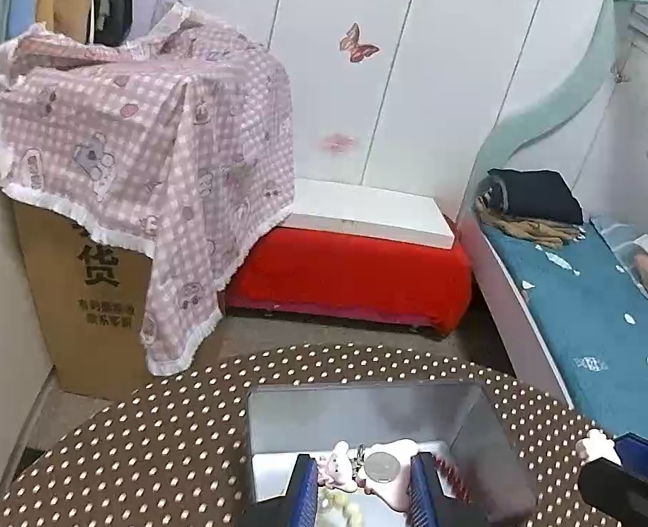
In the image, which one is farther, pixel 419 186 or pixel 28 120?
pixel 419 186

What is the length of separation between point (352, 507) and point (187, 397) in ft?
0.464

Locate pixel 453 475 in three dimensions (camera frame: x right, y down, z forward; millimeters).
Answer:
(86, 140, 264)

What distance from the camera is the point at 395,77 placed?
1.381 m

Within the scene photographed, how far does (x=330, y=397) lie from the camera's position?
238 millimetres

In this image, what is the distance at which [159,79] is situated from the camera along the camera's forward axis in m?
0.688

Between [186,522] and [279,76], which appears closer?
[186,522]

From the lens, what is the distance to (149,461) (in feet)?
0.816

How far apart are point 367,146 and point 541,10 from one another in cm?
79.6

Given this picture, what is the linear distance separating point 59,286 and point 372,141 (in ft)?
3.549

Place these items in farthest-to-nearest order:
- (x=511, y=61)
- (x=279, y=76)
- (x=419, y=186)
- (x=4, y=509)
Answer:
(x=419, y=186)
(x=511, y=61)
(x=279, y=76)
(x=4, y=509)

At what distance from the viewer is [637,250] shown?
131.3 centimetres

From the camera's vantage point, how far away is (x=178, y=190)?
72.8 cm

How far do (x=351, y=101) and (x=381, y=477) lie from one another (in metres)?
1.447

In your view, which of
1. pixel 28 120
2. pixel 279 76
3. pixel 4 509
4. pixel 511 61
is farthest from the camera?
pixel 511 61

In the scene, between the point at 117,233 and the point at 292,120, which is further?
the point at 292,120

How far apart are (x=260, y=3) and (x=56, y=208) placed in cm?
92.1

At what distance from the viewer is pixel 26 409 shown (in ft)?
3.053

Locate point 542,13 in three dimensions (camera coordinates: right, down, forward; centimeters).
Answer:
(69.3, -90.0, 120.7)

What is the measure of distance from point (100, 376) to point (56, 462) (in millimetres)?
947

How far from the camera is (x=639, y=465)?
126 mm

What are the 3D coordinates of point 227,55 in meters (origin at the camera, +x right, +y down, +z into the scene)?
(-0.247, -0.534, 1.019)

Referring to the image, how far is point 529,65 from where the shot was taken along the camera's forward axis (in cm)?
131.4
